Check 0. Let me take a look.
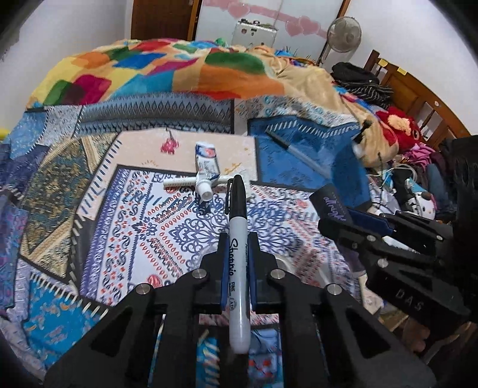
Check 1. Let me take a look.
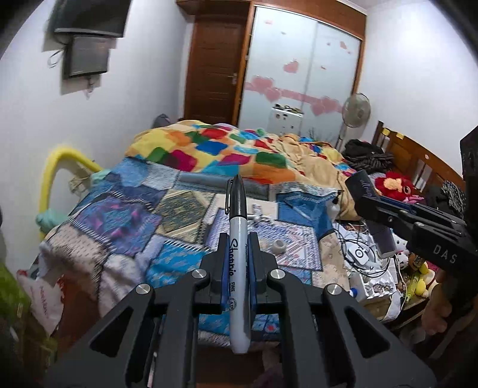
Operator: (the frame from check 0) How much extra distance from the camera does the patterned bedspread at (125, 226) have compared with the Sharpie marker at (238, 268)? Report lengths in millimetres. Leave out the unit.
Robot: 72
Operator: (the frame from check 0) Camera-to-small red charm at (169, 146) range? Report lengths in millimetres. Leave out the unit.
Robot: 240
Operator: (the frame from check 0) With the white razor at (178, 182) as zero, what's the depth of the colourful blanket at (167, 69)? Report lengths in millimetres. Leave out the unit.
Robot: 116
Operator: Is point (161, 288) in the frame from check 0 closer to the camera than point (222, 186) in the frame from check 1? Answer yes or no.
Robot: yes
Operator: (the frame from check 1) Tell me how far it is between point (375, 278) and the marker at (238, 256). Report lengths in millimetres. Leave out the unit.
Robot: 643
